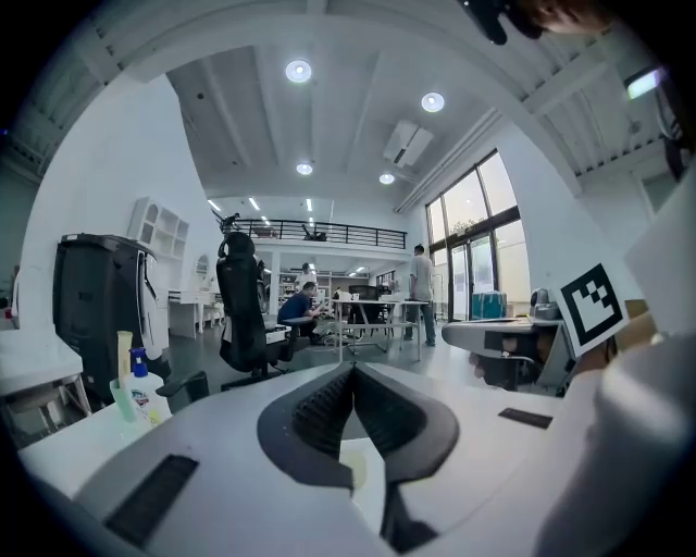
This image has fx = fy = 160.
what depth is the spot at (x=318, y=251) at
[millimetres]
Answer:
Depth: 5924 mm.
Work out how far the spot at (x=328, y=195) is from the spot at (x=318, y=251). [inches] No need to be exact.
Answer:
About 100 in.
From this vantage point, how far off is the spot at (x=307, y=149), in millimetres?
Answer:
About 5031 mm.
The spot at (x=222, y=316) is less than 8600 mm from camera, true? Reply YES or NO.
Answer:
YES
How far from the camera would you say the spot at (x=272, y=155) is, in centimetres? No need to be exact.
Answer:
511 cm, roughly.
